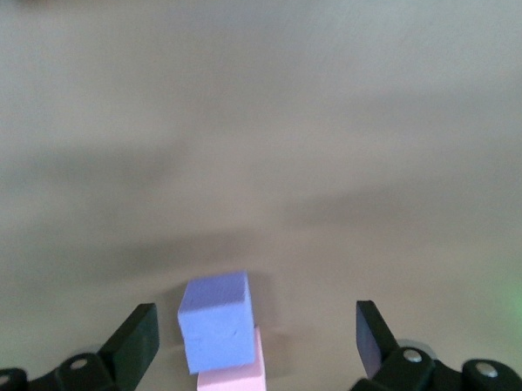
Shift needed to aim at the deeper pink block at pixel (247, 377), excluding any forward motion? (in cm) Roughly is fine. 2 centimetres to the left, 14 centimetres down
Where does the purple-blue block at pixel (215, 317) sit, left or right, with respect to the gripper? Left
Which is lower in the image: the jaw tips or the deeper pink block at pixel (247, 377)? The deeper pink block at pixel (247, 377)
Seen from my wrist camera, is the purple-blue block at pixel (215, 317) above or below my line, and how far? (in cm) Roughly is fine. 7 centimetres down
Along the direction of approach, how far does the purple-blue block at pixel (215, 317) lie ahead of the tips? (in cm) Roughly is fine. ~12 centimetres
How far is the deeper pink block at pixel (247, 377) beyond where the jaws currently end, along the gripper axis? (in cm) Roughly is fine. ~13 centimetres
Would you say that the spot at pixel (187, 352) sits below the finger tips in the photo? Yes
